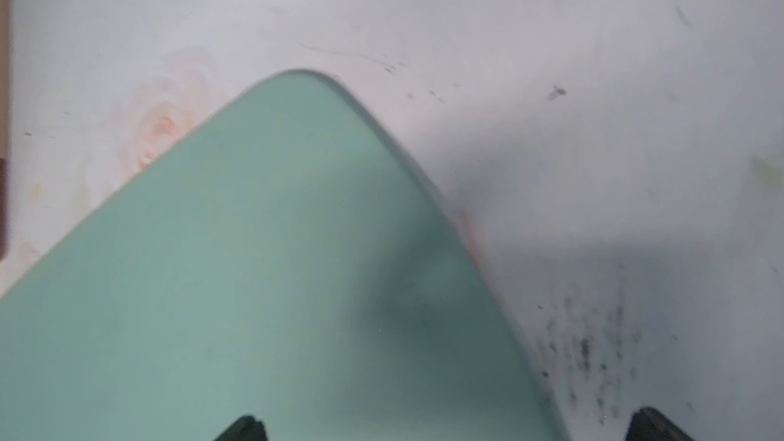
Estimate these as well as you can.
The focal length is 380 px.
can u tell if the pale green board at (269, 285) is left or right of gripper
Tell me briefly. The pale green board at (269, 285) lies to the gripper's left.
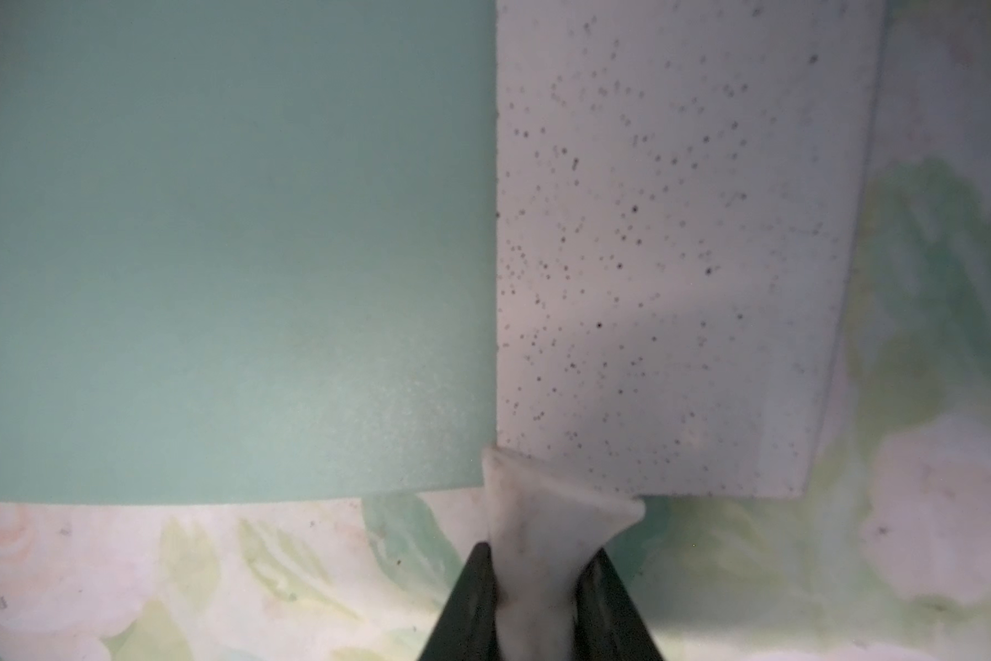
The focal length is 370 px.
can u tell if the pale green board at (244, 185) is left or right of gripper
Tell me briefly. The pale green board at (244, 185) lies to the gripper's left.
